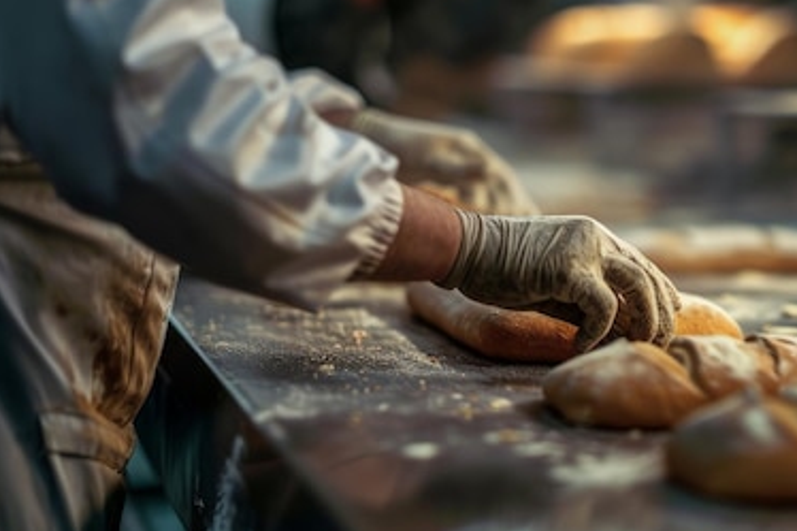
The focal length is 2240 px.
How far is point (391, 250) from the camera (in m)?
1.50
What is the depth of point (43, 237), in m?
1.50
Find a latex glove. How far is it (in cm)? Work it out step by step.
Location: (565, 276)
Opposite edges: (461, 244), (676, 310)
Size in the image = sqrt((676 - 461)^2 + (310 - 244)^2) = 225 px
True size ≈ 15.7 cm
Depth = focal length * true size / size in the image = 2240 * 15.7 / 225 = 156.3 cm
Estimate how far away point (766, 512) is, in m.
1.37
